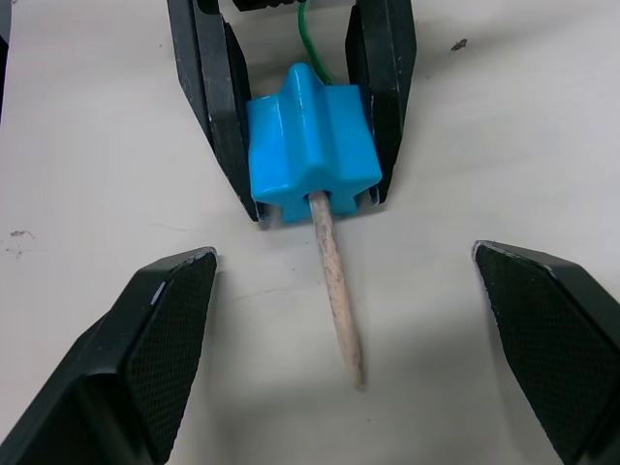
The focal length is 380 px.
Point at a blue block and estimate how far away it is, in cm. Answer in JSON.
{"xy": [311, 139], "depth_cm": 9.0}
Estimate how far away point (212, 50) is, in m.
0.095
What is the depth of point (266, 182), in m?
0.093
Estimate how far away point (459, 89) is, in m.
0.124
